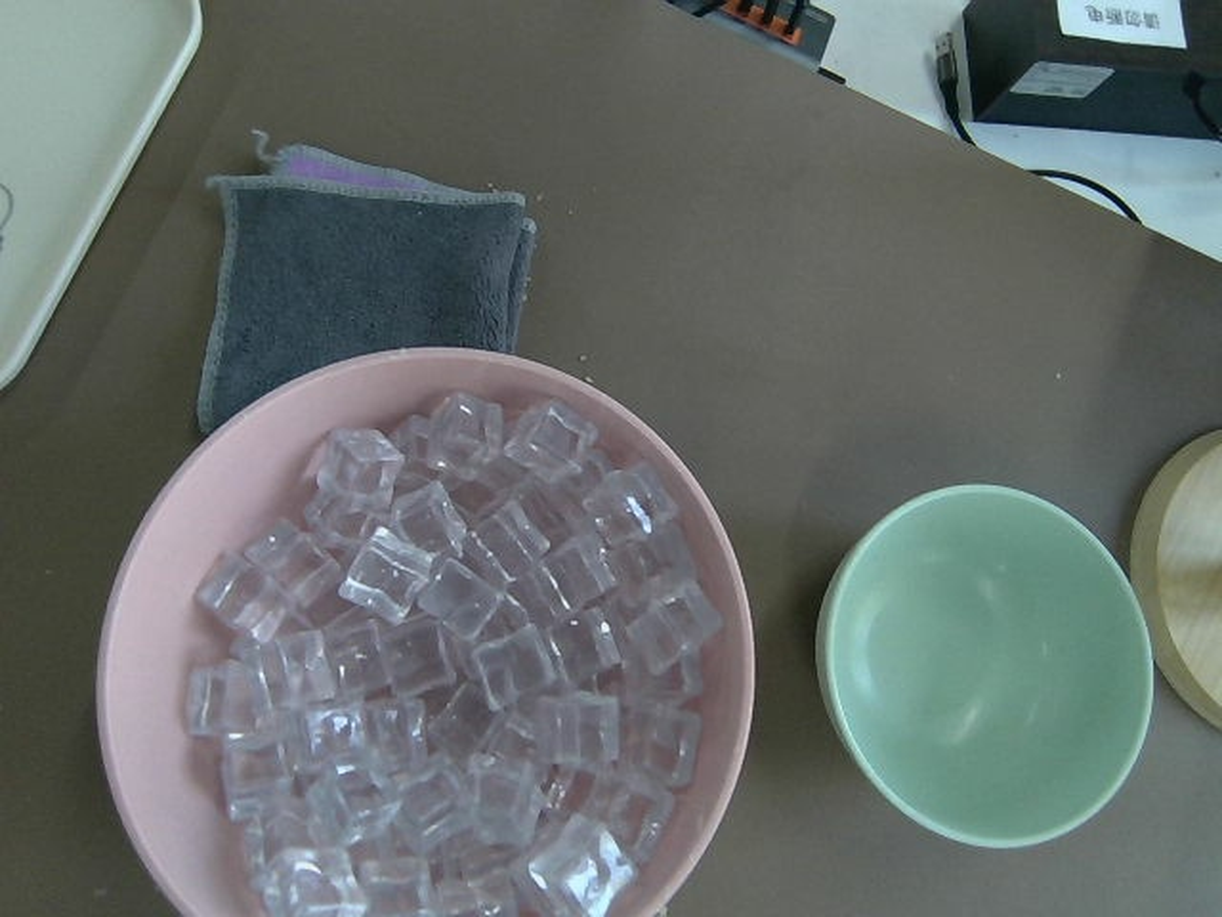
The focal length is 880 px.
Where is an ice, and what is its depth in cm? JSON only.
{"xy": [554, 438], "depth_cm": 30.0}
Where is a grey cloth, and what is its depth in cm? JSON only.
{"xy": [337, 268], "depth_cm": 37.9}
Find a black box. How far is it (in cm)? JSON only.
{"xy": [1089, 85], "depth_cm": 52.4}
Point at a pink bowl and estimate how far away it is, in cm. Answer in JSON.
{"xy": [243, 478], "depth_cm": 29.6}
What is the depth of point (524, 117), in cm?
41.3
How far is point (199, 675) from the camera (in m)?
0.292
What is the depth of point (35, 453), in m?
0.358
